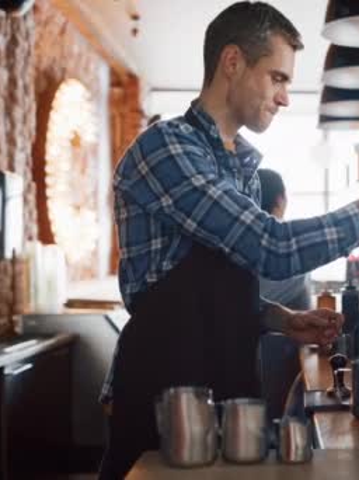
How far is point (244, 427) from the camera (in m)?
1.222
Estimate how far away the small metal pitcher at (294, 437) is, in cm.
123.9
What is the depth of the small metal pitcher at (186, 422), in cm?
120.6
